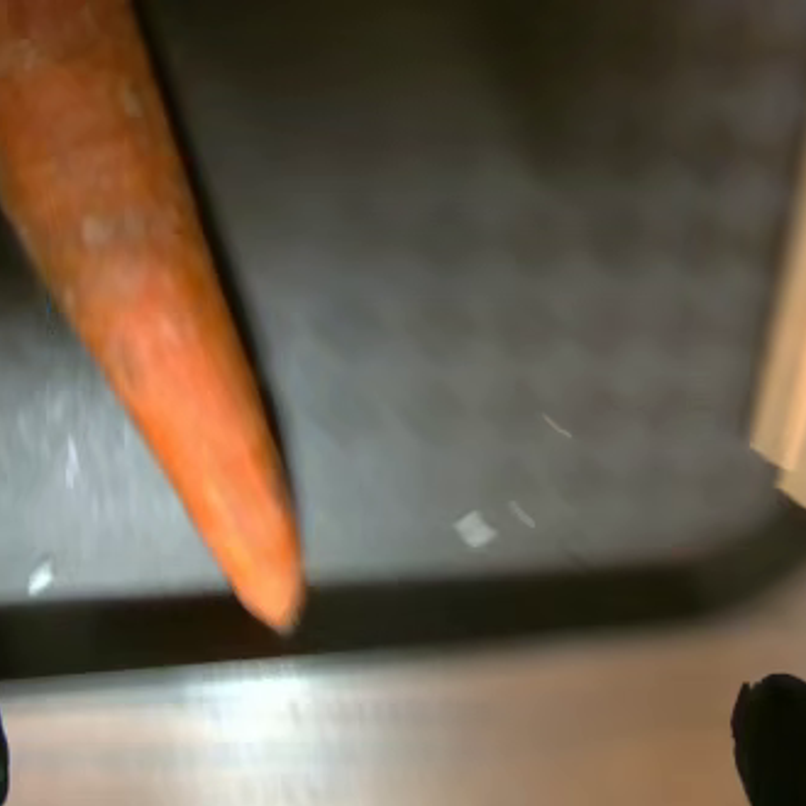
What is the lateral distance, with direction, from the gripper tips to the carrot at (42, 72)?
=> It's 1.6 inches to the left.
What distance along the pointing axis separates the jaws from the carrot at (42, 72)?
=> I'd say 1.6 inches.
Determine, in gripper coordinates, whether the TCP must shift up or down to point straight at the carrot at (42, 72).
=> It's up in the gripper's frame.
